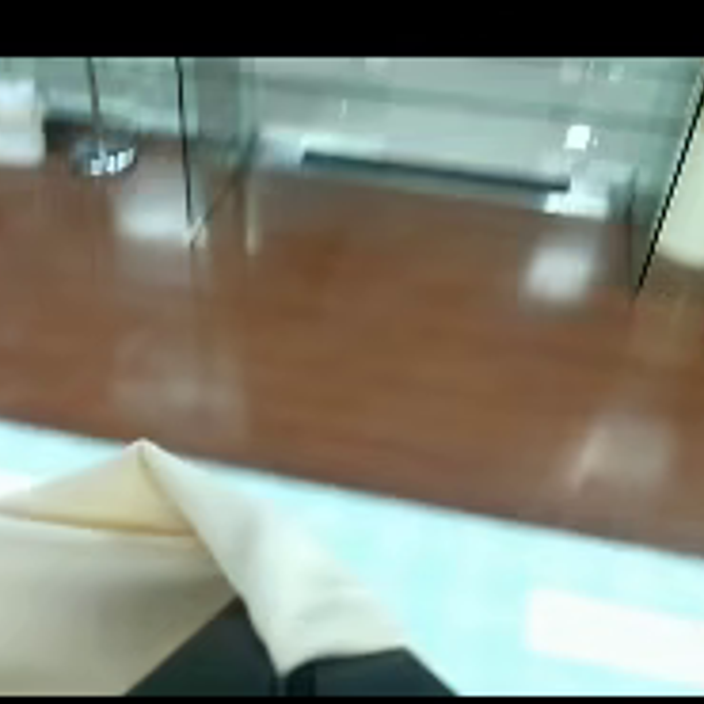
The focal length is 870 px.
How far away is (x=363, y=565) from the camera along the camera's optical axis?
83.6 centimetres

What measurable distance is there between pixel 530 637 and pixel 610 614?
0.09 m

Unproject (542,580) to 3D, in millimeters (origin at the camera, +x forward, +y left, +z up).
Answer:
(835, -181, -218)

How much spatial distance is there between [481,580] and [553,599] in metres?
0.07

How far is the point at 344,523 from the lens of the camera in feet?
2.87

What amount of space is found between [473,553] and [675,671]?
0.20 metres

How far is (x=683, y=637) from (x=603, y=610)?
0.233 feet

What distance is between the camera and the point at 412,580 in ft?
2.71

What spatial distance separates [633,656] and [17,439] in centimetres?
67.0

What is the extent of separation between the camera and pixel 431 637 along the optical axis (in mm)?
780

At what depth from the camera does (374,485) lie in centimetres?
101.3

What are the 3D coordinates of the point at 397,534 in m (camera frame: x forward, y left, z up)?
(0.867, -0.046, -0.183)

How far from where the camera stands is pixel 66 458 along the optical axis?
932mm

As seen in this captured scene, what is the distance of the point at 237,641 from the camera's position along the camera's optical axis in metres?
0.15

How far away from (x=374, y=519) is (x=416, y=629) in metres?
0.13

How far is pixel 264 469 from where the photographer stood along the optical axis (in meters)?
1.03

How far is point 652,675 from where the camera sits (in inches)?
30.34

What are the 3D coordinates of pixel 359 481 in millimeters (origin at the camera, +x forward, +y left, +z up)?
(1017, -9, -152)
